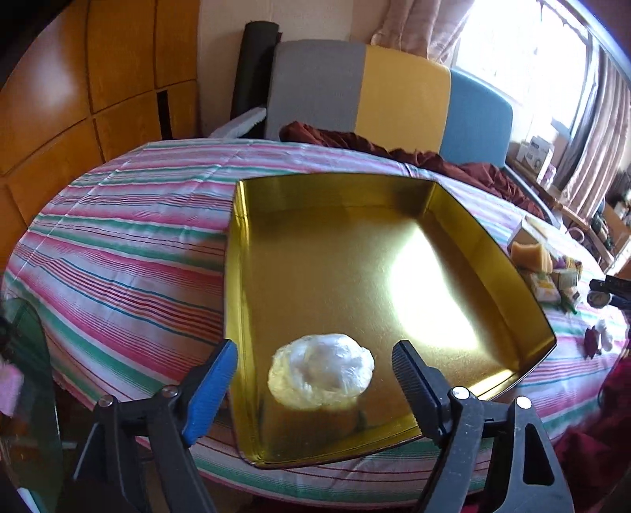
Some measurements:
Query: how far between the surface at (372, 319) and the surface at (251, 412)
Result: Around 5 inches.
Query: Kindly provide the distance between the surface at (124, 246) and the surface at (427, 92).
Result: Around 43 inches.
Query: Going by depth from the camera, is the surface at (259, 184) the nearer one relative to the surface at (491, 182)? True or false?
Result: True.
Query: Pick the nearer of the surface at (251, 412) and the surface at (372, 319).
Result: The surface at (251, 412).
Query: Tell me by how much the surface at (427, 92) is farther from the camera than the surface at (124, 246).
Result: Around 18 inches.
Query: What is the depth value of the surface at (273, 225)?
Result: Around 11 inches.
